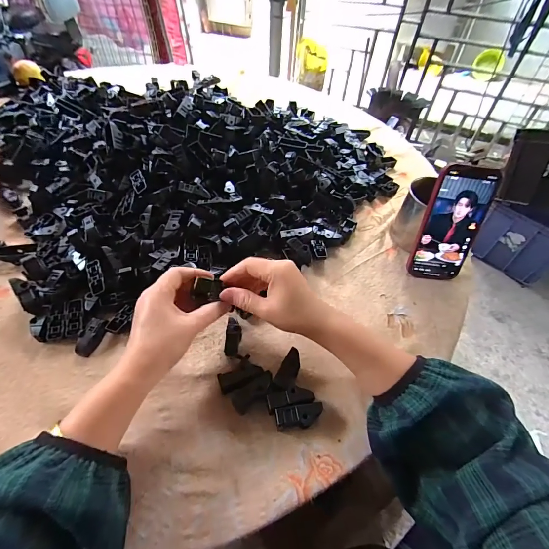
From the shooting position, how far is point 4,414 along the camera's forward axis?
309 millimetres

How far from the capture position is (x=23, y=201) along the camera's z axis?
1.667ft

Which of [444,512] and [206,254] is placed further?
[206,254]

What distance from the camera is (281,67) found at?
2421 mm

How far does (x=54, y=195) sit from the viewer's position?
0.492 metres

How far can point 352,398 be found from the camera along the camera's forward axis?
33.9 cm

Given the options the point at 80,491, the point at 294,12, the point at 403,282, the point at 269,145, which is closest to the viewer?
the point at 80,491

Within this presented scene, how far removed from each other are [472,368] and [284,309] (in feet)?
4.440

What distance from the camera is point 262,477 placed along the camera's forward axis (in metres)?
0.288

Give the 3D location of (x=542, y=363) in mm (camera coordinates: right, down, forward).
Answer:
(1173, 389, 1350)

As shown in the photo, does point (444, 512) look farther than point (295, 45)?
No

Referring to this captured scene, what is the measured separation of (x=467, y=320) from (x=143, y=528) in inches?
63.82

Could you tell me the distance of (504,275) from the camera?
1608mm

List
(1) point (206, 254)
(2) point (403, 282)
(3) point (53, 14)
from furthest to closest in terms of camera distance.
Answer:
(3) point (53, 14) > (2) point (403, 282) > (1) point (206, 254)

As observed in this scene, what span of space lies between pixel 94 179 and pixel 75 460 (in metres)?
0.381

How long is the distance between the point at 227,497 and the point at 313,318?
0.584 feet

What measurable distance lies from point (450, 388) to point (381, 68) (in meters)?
2.754

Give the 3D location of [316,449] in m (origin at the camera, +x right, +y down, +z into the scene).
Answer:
(0.042, 0.173, 0.307)

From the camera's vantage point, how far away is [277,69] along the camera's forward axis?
7.897 ft

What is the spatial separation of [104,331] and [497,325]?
1.676m

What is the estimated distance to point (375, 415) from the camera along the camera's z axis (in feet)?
1.033

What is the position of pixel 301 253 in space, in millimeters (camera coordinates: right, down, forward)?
(37, -30, 430)

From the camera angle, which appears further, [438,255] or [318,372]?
[438,255]
